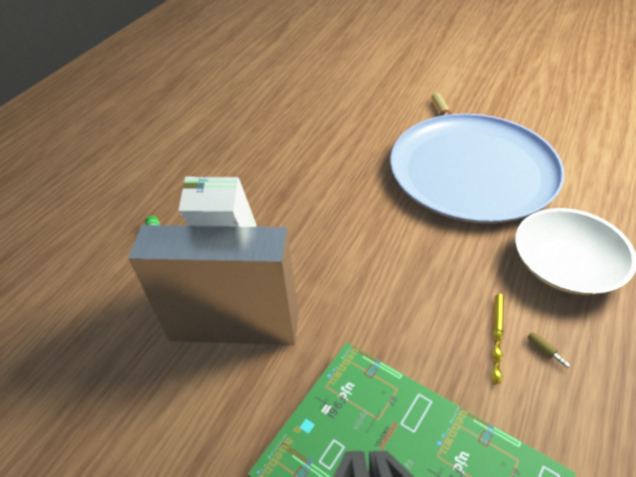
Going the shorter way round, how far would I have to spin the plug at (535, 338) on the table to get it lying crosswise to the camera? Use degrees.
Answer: 54°
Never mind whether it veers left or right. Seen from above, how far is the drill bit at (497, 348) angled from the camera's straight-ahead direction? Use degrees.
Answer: 18°
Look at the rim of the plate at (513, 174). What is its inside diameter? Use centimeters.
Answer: 18.1 cm
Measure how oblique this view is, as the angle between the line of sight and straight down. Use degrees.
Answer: 43°
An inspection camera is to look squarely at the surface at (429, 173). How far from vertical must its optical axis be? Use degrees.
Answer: 0°
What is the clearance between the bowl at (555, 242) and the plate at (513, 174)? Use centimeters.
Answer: 1.2 cm
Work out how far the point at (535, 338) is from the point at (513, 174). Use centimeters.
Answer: 21.7 cm
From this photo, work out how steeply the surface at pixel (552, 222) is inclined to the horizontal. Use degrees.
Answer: 55°
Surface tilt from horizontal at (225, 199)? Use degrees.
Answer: 17°
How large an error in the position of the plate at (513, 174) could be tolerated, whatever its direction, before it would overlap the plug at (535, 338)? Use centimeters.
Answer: 12.3 cm
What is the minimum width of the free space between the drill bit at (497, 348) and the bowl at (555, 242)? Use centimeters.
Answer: 3.3 cm
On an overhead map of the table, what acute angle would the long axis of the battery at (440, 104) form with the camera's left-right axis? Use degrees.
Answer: 81°
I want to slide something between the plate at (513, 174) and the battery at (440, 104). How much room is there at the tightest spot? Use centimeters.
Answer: 0.7 cm
